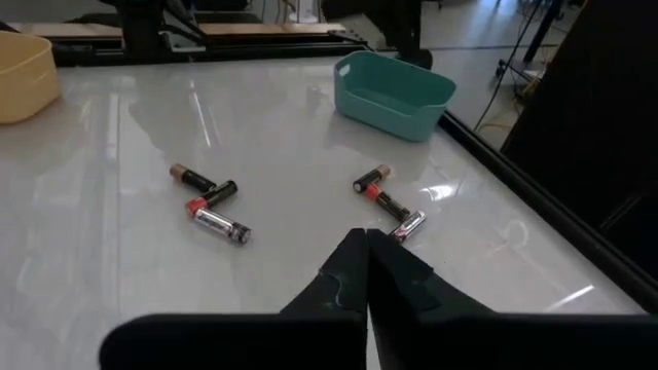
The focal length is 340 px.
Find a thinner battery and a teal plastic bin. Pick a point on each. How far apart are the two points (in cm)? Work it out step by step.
Thinner battery: pixel (377, 195), depth ≈ 33.6 cm
Teal plastic bin: pixel (392, 94), depth ≈ 49.7 cm
Difference in the image plane ≈ 15.4 cm
Depth difference = 49.7 - 33.6 = 16.1 cm
Distance = sqrt(difference in the image plane^2 + depth difference^2) = sqrt(15.4^2 + 16.1^2) = 22.3 cm
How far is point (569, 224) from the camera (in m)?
0.339
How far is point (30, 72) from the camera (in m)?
0.349
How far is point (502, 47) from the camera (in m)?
3.593
